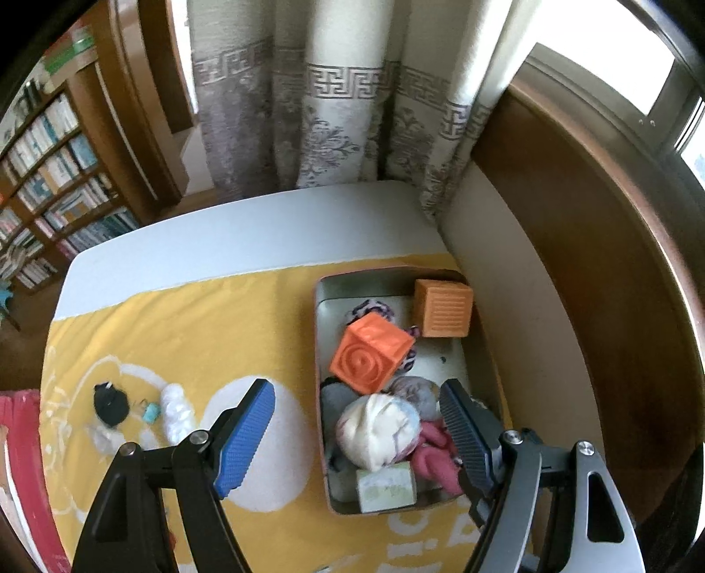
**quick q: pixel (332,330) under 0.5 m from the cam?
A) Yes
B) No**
A) Yes

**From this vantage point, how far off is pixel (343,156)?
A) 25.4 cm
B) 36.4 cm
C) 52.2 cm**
B) 36.4 cm

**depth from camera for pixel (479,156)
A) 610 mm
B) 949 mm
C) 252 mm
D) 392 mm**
C) 252 mm

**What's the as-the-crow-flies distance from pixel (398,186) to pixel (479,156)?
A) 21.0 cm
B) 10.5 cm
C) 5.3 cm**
A) 21.0 cm

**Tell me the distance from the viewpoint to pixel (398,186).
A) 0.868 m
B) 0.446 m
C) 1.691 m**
B) 0.446 m

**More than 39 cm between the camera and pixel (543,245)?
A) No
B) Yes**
A) No

